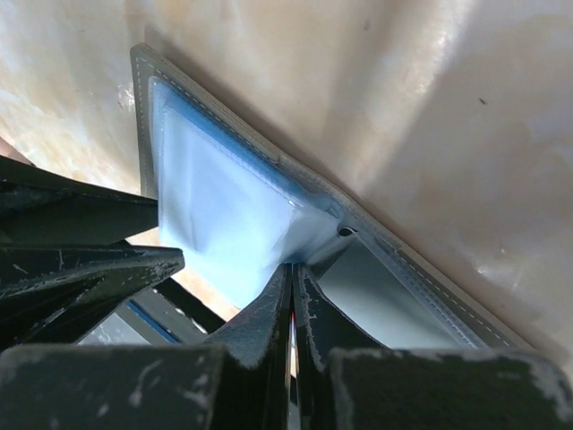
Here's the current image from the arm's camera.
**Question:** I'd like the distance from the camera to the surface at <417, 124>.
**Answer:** 0.089 metres.

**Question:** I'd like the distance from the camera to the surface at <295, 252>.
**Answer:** 0.138 metres.

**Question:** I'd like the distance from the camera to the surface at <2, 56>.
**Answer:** 0.202 metres.

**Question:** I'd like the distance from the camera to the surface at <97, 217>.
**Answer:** 0.161 metres.

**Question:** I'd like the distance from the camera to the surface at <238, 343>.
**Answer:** 0.076 metres.

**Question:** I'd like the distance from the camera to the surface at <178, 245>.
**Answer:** 0.183 metres.

